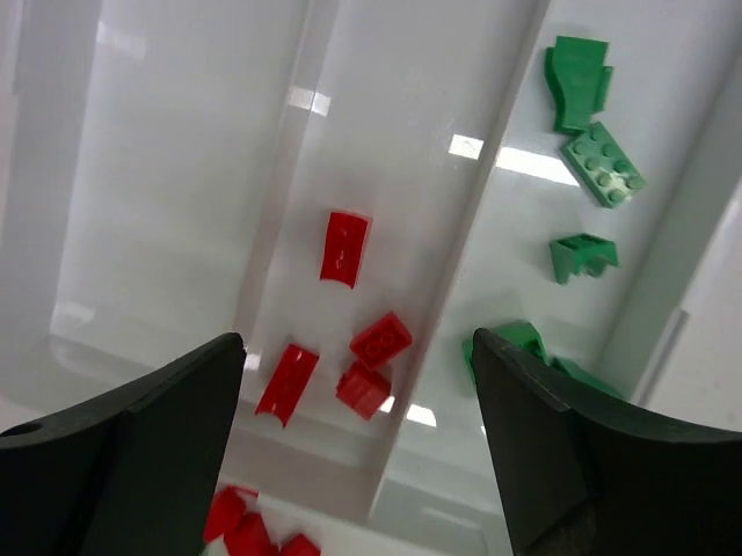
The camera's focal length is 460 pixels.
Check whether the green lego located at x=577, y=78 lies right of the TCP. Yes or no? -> Yes.
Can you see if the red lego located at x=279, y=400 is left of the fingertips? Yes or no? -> Yes.
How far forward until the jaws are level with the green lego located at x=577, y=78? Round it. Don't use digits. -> Nine centimetres.
